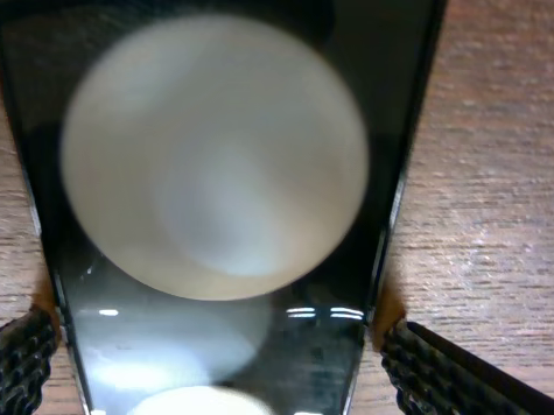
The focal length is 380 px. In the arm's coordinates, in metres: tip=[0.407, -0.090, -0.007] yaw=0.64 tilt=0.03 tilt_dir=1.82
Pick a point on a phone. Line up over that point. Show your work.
Phone: at (265, 350)
Spot straight below the gripper: (224, 337)
Offset right in the image ≈ 0.011 m
Offset up in the image ≈ -0.005 m
Image right, in the arm's axes = (cos(yaw), sin(yaw)) = (cos(0.64), sin(0.64)) = (0.802, 0.597)
Image up, in the arm's axes = (-sin(yaw), cos(yaw)) = (-0.597, 0.802)
Move = offset right × image right + offset up × image up = 0.011 × (0.802, 0.597) + (-0.005) × (-0.597, 0.802) = (0.012, 0.003) m
Goal = tip + move = (0.407, -0.090) + (0.012, 0.003) = (0.419, -0.087) m
Distance to move = √(0.012² + 0.003²) = 0.012 m
Already lined up (within 0.02 m)? 0.012 < 0.02, so yes
